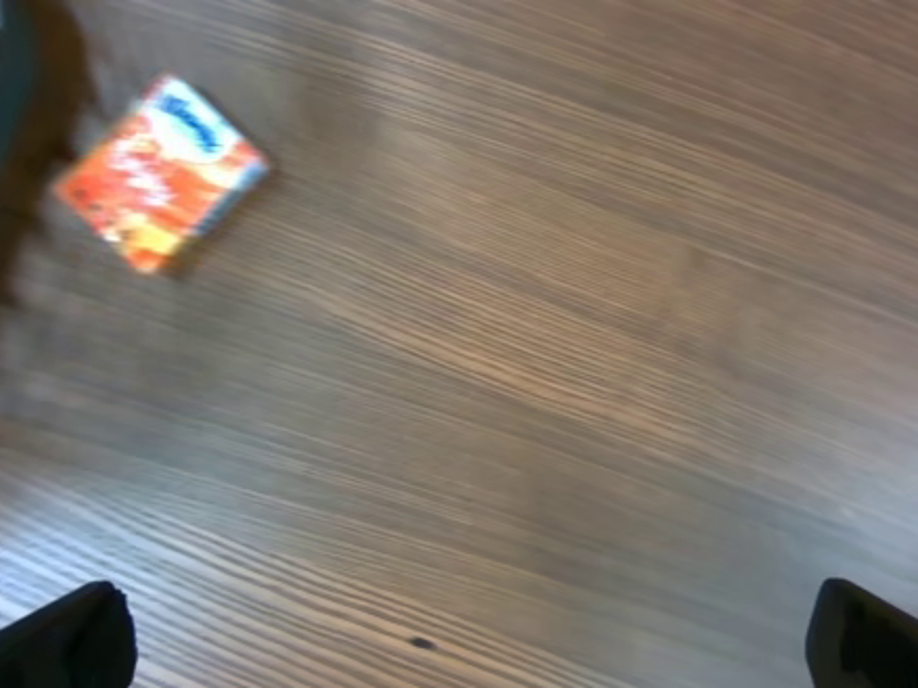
Still short of the small orange box at (151,187) after the jaws advance 19 in straight ahead?

No

In the wrist camera image, what side-to-side and up-down translation aligns the tool tip with the small orange box at (151,187)?

Left 5.4 in, up 0.7 in

